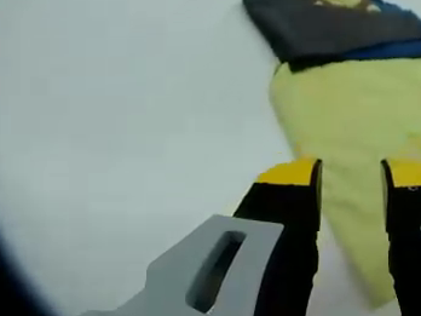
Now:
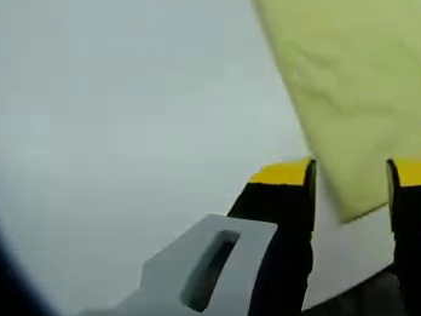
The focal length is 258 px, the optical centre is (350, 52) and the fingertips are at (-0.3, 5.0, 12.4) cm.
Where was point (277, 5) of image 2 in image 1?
[298, 114]
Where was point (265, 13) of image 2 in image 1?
[288, 126]
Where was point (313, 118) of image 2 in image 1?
[336, 217]
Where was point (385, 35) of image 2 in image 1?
[401, 129]
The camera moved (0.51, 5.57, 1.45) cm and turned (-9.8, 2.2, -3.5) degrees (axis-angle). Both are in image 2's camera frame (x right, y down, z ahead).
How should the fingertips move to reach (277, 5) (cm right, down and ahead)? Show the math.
Same point in image 1: (298, 114)
Lens distortion: small
With the camera's turn undone = (298, 114) rotated by (9.8, -2.2, 3.5) degrees = (287, 66)
Parallax in y = 66 - 5 = 61 px
Pixels from centre = 66 - 52 = 14 px
Depth = (focal length × move down - pixels from centre × move ahead) / parallax = (258 × 5.57 - 14 × 1.45) / 61 = (1437.06 - 20.3) / 61 = 1416.76 / 61 = 23.2 cm
Right of the camera ≈ -6.9 cm
Down from the camera ≈ -4.5 cm
From the fingertips = (right, down, depth) - fingertips = (-6.9, -4.5, 23.2) - (-0.3, 5.0, 12.4) = (-6.6, -9.5, 10.8) cm
Between the fingers? no
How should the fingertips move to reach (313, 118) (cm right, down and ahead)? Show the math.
Same point in image 1: (336, 217)
Lens distortion: too large to triangulate
Depth ≈ 16.7 cm
Right of the camera = (x - centre x) × depth / focal length = (313 - 350) × 16.7 / 258 = -2.4 cm
Down from the camera = (y - centre y) × depth / focal length = (118 - 52) × 16.7 / 258 = 4.3 cm
From the fingertips = (right, down, depth) - fingertips = (-2.4, 4.3, 16.7) - (-0.3, 5.0, 12.4) = (-2.1, -0.7, 4.3) cm
Between the fingers? no
